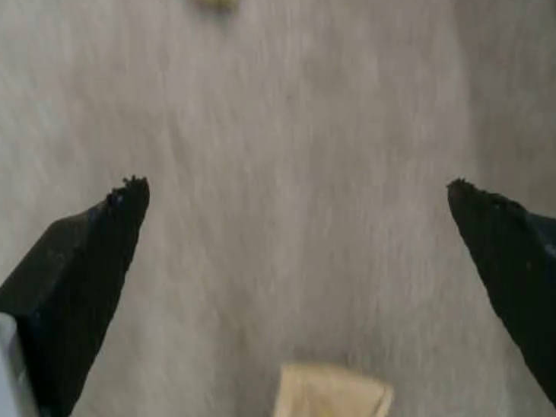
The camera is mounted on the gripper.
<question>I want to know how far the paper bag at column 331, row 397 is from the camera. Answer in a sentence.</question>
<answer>The paper bag at column 331, row 397 appears at a camera distance of 23.9 cm.</answer>
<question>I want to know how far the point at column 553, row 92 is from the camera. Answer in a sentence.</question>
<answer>The point at column 553, row 92 appears at a camera distance of 38.4 cm.</answer>
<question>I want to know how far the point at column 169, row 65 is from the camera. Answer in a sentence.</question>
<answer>The point at column 169, row 65 appears at a camera distance of 36.1 cm.</answer>
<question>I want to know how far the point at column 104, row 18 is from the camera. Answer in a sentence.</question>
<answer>The point at column 104, row 18 appears at a camera distance of 36.9 cm.</answer>
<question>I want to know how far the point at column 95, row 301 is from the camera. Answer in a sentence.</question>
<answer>The point at column 95, row 301 appears at a camera distance of 8.6 cm.</answer>
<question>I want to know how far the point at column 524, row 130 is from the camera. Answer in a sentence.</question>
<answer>The point at column 524, row 130 appears at a camera distance of 37.0 cm.</answer>
